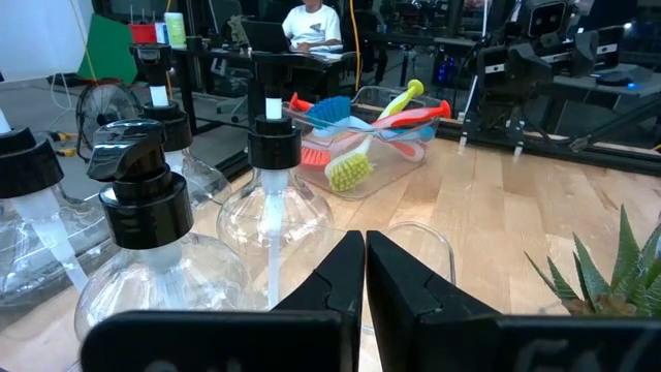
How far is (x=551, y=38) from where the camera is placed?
49.4cm

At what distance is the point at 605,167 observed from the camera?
641 mm

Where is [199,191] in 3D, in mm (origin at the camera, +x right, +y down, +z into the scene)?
(-94, 1, 235)

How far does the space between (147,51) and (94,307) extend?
0.132m

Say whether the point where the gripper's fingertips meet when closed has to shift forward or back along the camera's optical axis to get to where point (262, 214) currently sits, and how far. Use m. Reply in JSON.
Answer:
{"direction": "forward", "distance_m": 0.087}

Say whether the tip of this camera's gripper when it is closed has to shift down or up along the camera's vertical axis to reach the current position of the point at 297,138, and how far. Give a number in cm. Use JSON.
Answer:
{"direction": "up", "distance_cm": 4.7}

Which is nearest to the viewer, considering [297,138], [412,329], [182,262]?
[412,329]

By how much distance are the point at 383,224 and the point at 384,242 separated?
337mm

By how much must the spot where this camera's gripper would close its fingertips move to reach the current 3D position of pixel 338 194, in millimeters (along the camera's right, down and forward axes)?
(-3, -12, 377)

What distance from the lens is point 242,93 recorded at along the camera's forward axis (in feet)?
11.564

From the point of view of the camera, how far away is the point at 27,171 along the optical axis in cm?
15.4

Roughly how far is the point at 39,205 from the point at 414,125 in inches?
19.17

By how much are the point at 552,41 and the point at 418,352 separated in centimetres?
59.0

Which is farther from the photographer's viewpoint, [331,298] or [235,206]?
[235,206]

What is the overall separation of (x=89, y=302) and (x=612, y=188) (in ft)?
2.344

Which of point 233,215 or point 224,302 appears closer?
point 224,302

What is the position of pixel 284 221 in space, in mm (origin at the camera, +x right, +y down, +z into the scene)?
(-29, 19, 199)

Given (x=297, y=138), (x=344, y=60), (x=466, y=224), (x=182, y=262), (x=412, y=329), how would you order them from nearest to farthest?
(x=412, y=329), (x=182, y=262), (x=297, y=138), (x=466, y=224), (x=344, y=60)

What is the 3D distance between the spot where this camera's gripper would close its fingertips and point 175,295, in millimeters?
84

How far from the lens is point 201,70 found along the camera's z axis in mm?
3398

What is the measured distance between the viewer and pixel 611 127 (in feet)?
2.087

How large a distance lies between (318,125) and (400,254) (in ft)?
1.402

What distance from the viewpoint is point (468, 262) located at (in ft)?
1.210

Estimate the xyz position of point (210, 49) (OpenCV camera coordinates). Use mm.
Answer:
(-870, -992, 2346)

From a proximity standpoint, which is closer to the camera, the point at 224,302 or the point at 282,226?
the point at 224,302

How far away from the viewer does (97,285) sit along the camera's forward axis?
5.44 inches

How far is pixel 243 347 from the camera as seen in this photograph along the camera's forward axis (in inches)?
1.38
